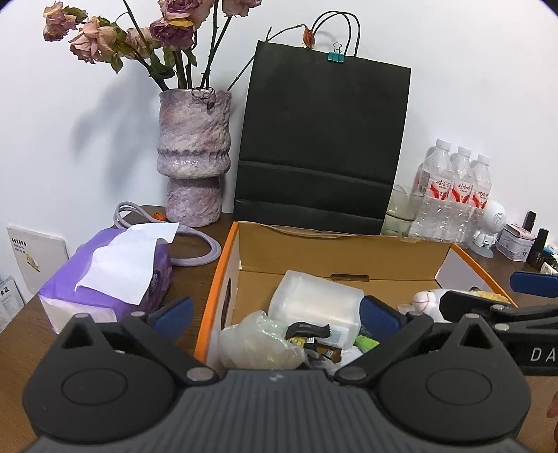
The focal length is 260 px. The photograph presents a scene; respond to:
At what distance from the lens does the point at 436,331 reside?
3.13 inches

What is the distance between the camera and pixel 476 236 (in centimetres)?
51.1

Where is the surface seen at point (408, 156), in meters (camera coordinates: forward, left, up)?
(0.489, -0.281, 0.167)

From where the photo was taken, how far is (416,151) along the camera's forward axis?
0.482m

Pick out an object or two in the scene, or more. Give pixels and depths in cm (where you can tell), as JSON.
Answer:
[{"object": "clear plastic container", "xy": [313, 303]}, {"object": "crumpled bag", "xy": [257, 340], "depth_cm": 16.6}]

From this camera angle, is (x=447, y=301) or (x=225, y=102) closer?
(x=447, y=301)

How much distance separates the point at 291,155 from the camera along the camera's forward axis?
39.5 cm

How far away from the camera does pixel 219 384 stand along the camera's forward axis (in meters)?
0.054

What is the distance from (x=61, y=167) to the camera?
522mm

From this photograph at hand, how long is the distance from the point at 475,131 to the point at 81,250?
751 mm

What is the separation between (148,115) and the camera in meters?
0.475

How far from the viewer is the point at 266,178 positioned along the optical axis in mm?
408

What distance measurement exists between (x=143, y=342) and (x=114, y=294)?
0.135m

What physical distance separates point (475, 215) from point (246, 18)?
65.7 centimetres

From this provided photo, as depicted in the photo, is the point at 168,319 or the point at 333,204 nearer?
the point at 168,319

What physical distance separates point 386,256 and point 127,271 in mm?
319

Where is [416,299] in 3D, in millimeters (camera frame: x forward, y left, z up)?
(238, -145, -67)

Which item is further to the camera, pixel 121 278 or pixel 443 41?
pixel 443 41
